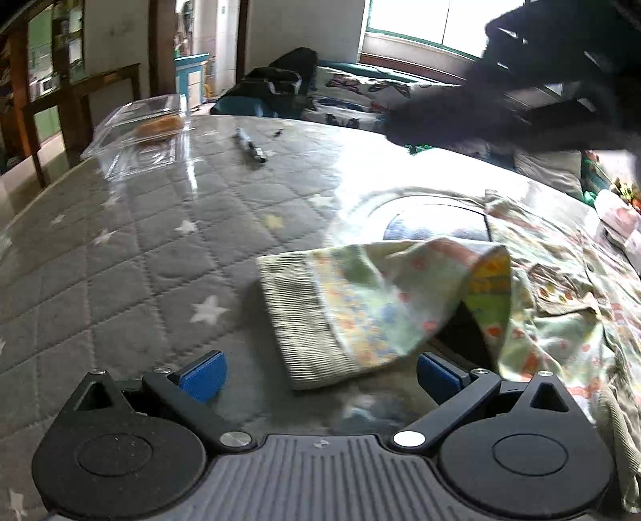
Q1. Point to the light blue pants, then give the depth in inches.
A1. not in view

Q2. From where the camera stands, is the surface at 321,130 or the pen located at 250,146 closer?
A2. pen located at 250,146

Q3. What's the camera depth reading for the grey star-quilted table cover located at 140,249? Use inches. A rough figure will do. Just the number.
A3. 9

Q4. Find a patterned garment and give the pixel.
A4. 541,289

